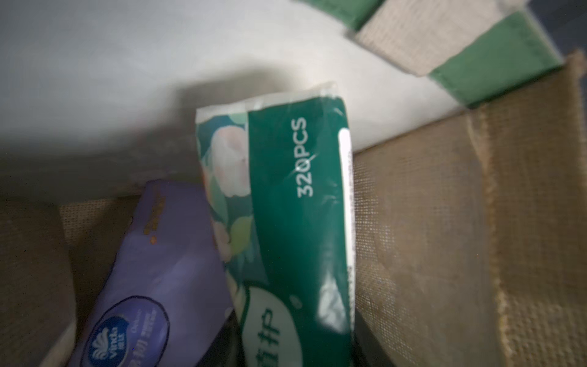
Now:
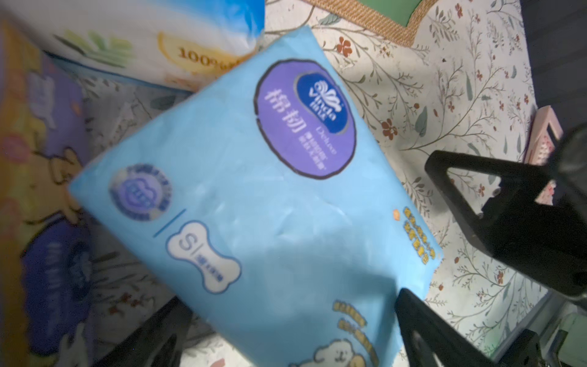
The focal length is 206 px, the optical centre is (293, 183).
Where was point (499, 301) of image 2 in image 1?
out of view
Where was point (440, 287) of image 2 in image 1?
out of view
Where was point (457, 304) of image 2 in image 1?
out of view
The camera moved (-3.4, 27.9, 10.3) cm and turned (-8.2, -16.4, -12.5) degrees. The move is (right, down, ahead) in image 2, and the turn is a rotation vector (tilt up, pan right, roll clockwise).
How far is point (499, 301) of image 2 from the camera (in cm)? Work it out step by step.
Same point in image 1: out of view, so can't triangulate
Depth by eye ≈ 24.9 cm
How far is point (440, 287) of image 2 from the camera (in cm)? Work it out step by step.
Same point in image 1: out of view, so can't triangulate
Depth by eye ≈ 20.3 cm
